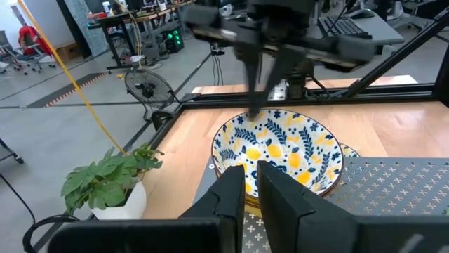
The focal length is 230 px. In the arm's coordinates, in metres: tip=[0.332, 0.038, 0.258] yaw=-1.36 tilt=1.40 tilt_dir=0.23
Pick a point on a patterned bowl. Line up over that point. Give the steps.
Patterned bowl: pixel (278, 150)
Going straight down, the gripper lands: below the image
Error right in the image ~ 0.037 m
Error up in the image ~ 0.122 m
Image right, in the arm's axes = (cos(yaw), sin(yaw)) = (cos(-1.36), sin(-1.36)) = (0.209, -0.978)
Image up, in the arm's axes = (-sin(yaw), cos(yaw)) = (0.978, 0.209)
Move = error right * image right + error up * image up = 0.037 * (0.209, -0.978) + 0.122 * (0.978, 0.209) = (0.127, -0.011) m
Goal = tip + move = (0.332, 0.038) + (0.127, -0.011) = (0.459, 0.027) m
Distance to move = sqrt(0.127**2 + (-0.011)**2) = 0.127 m
Lined up before moving (within 0.02 m)? 0.127 >= 0.02, so no
